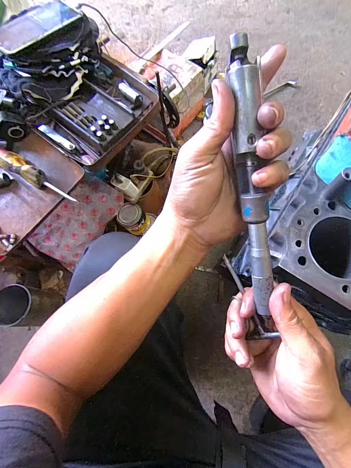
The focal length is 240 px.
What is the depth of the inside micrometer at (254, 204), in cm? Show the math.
Edge pixels: (241, 31), (260, 337)
Actual size ≈ 24.7 cm
Apparent size = √((260 − 241)² + (337 − 31)²) = 307 px
Depth = focal length × actual size / apparent size = 240 × 24.7 / 307 = 19.3 cm
